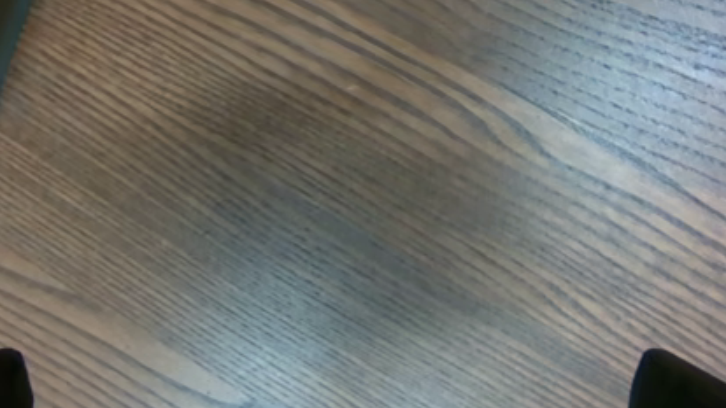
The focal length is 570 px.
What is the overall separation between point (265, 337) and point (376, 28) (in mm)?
131

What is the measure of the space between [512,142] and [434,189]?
33 millimetres

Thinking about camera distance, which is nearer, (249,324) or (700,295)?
(700,295)

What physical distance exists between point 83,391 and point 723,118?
28.1 centimetres

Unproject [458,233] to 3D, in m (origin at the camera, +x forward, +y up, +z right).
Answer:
(0.215, -0.011, 0.035)

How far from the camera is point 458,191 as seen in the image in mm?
212

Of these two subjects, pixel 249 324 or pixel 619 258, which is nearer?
pixel 619 258

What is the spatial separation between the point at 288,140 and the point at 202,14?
58 millimetres

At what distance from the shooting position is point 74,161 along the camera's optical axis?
23.1cm

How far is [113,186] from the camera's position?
231 millimetres

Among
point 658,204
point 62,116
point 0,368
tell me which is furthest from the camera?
point 62,116

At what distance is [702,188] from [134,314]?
22.6cm

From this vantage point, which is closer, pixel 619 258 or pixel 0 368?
pixel 0 368

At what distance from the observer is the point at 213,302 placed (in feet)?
0.78

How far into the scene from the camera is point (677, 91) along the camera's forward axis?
19.4cm

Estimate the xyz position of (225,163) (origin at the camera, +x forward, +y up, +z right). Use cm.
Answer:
(22.2, 1.6, -5.5)

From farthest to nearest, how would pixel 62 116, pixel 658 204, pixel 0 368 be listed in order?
pixel 62 116 → pixel 658 204 → pixel 0 368

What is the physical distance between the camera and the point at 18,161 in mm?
235

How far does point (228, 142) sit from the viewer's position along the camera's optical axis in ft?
0.72

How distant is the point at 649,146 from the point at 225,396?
19.4 centimetres

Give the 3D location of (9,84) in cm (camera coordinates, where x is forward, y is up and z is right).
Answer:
(22.8, 5.0, -15.0)

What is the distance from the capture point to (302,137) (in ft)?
0.71

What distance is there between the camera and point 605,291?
21.3 cm
